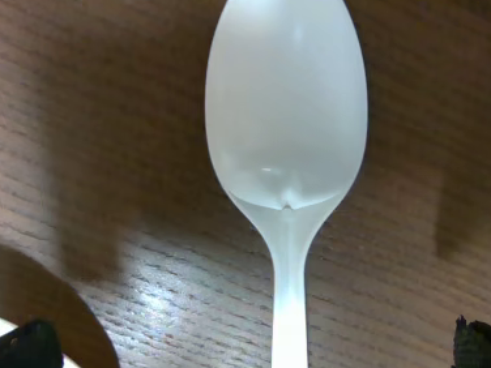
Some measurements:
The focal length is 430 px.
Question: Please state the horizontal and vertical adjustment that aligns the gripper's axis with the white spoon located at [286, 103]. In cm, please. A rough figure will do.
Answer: The in-plane displacement from the gripper axis to the white spoon located at [286, 103] amounts to 1 centimeter to the right and 5 centimeters up.

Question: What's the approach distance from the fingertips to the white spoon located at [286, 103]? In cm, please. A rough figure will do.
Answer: The white spoon located at [286, 103] is 3 centimeters ahead.

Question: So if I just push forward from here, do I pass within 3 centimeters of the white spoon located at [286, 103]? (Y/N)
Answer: N

